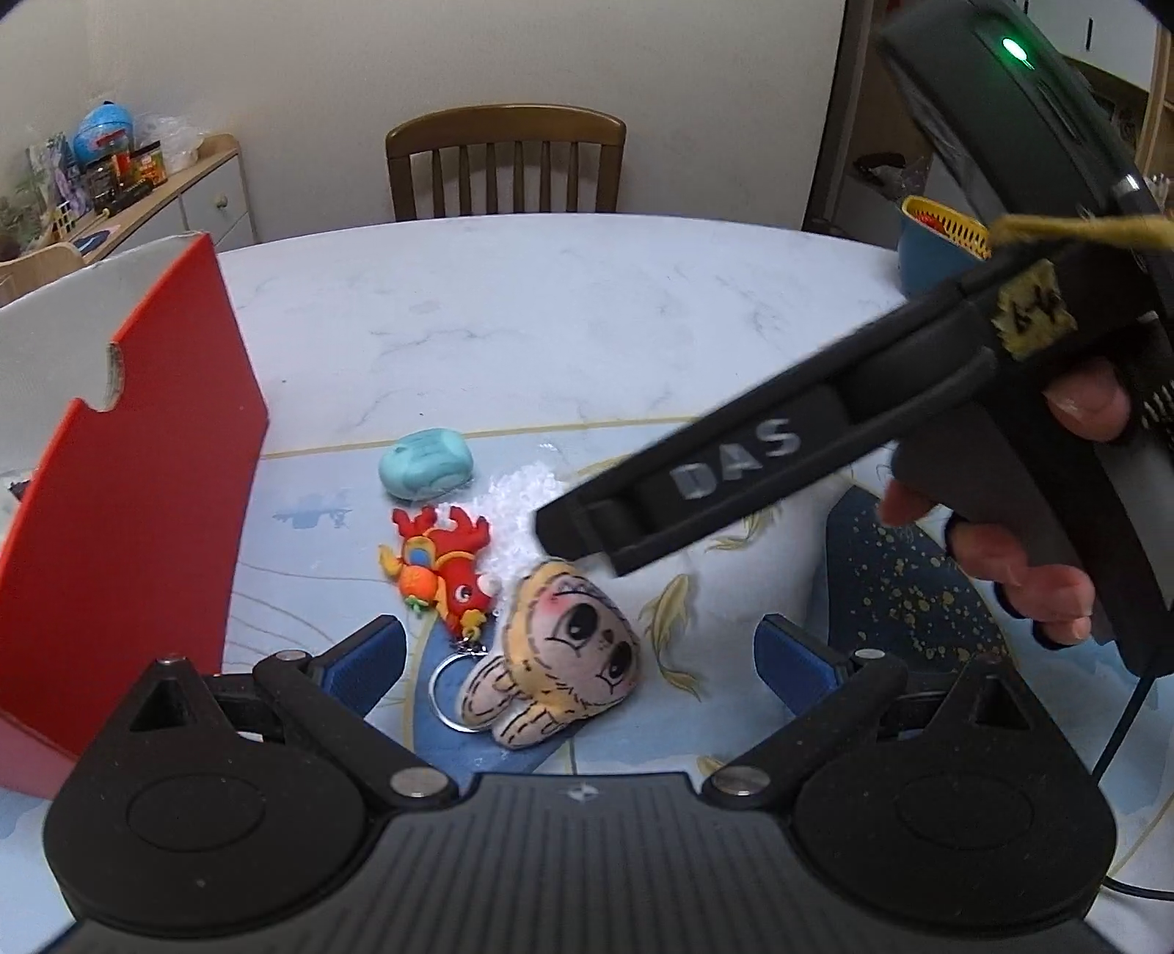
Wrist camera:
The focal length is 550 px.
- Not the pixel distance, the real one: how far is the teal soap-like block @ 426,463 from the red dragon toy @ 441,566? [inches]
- 1.9 inches.
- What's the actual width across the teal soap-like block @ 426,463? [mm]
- 39 millimetres.
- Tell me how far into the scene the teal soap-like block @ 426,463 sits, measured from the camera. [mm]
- 214 millimetres.
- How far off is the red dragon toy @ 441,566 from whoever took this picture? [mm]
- 186 millimetres.
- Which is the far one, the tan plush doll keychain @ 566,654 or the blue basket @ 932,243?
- The blue basket.
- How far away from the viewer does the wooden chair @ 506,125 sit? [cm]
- 86.6 centimetres.
